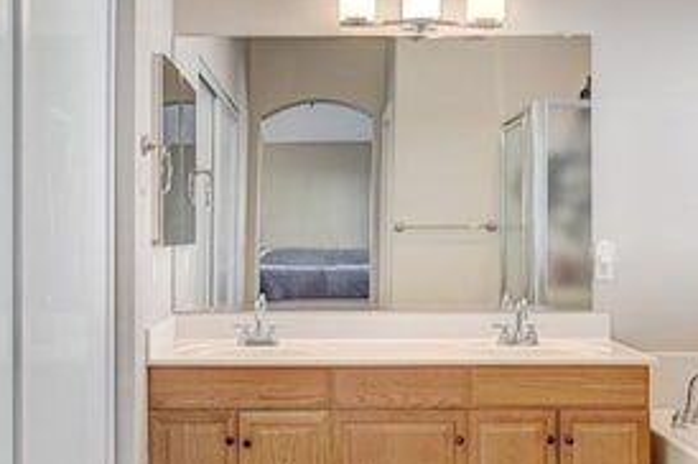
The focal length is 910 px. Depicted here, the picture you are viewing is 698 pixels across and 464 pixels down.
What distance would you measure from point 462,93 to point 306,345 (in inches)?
47.7

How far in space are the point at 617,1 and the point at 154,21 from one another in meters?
1.89

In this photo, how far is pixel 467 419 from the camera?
10.3 ft

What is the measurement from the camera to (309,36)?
3774mm

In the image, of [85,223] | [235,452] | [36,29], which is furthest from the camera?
[235,452]

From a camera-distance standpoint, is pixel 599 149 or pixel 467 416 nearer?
pixel 467 416

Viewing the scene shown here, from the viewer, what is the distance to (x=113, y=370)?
9.01 feet

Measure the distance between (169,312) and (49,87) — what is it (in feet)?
5.01

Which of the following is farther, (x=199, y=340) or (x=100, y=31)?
(x=199, y=340)

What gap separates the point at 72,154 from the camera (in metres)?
2.28

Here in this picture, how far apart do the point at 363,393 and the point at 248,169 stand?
1100mm

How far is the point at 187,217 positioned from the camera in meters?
3.43

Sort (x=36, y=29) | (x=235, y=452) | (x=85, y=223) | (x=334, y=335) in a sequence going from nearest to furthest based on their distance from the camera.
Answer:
(x=36, y=29), (x=85, y=223), (x=235, y=452), (x=334, y=335)

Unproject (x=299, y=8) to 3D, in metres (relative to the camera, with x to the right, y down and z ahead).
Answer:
(-0.21, -0.92, 3.77)

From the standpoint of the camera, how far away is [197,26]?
12.3 ft

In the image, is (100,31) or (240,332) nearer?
(100,31)

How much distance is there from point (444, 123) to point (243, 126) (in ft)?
2.71

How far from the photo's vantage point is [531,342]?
3583mm

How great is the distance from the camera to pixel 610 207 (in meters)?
3.79

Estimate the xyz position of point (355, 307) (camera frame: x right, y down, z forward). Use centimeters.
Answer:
(2, 31, 373)

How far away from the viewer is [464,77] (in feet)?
12.4

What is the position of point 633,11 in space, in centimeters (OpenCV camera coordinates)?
(116, -90, 380)

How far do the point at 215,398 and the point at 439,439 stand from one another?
0.78 m
